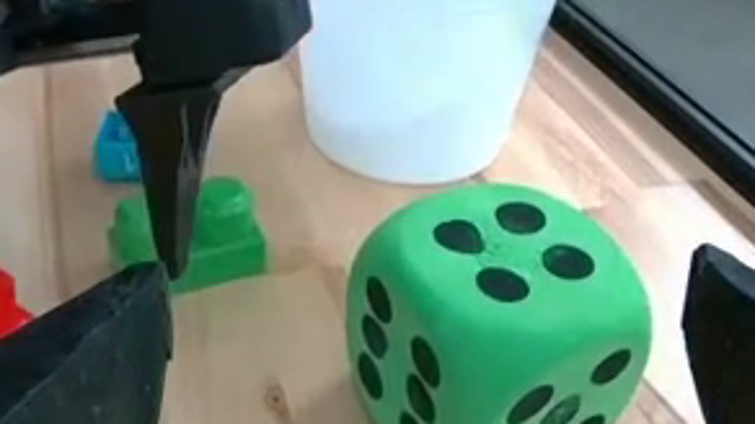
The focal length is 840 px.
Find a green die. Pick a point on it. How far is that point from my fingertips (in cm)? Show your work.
Where the fingertips would meet: pixel (445, 301), depth: about 10.9 cm
Green die: pixel (497, 308), depth: about 25.2 cm
Forward = object depth - fingertip depth = 25.2 - 10.9 = 14.3 cm
Right of the fingertips: about 3.0 cm
Down from the fingertips: about 2.7 cm
Distance = sqrt(forward^2 + right^2 + down^2) = sqrt(14.3^2 + 3.0^2 + 2.7^2) = 14.9 cm
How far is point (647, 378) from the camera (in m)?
0.340
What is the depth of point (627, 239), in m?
0.413
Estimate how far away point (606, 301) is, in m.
0.261
